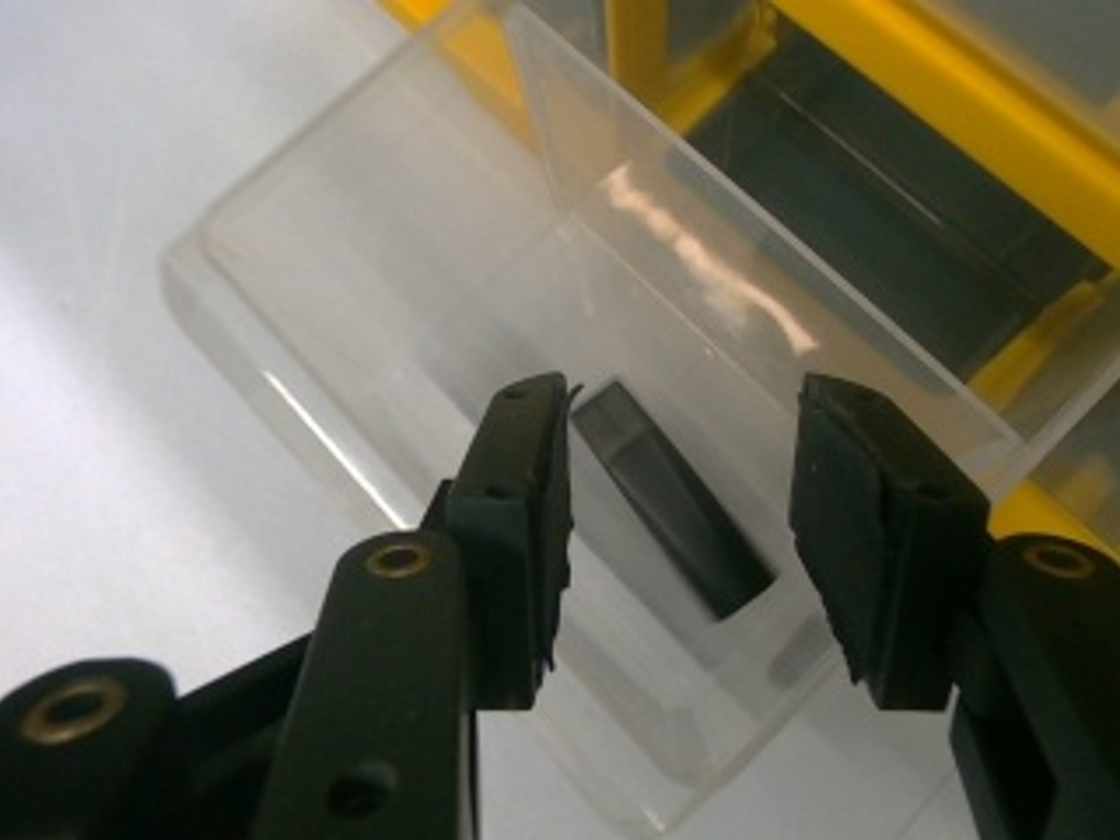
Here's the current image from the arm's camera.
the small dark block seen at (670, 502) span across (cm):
1.7
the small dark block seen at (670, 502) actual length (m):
0.061
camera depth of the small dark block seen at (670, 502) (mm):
180
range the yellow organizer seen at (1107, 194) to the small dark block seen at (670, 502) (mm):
108
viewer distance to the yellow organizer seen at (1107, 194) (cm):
10.0
